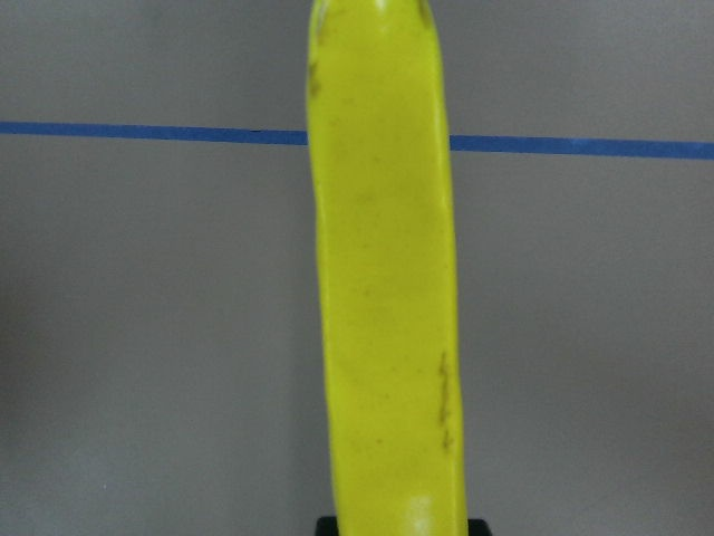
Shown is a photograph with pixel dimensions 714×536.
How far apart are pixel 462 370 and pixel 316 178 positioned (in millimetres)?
261

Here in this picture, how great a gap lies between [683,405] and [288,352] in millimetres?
265

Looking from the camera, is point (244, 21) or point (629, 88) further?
point (244, 21)

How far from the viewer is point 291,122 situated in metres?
0.368

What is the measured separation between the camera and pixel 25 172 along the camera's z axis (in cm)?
43.2

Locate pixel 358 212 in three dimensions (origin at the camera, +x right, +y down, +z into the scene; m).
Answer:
(0.000, -0.013, 0.122)

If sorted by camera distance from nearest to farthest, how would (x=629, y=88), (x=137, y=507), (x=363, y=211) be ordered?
(x=363, y=211) < (x=629, y=88) < (x=137, y=507)

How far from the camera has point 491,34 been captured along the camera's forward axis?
32.9cm

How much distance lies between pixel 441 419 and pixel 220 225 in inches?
11.77

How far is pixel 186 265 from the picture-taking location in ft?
1.315

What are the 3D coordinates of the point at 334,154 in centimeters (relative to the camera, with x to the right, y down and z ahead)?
(-0.5, -2.6, 12.2)

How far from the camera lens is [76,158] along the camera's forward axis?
1.369 ft

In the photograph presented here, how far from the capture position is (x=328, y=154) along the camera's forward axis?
0.400 ft

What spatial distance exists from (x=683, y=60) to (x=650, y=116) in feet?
0.117

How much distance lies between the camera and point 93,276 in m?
0.424

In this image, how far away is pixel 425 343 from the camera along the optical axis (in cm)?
12.5

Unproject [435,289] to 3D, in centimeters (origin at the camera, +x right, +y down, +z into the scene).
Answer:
(1.9, 0.6, 12.5)

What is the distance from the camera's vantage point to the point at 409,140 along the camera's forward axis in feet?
0.397

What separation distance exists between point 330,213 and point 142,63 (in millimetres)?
345

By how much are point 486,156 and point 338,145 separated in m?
0.237

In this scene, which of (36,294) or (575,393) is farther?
(36,294)

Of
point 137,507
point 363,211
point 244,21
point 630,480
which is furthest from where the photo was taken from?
point 137,507

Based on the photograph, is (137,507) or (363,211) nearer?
(363,211)
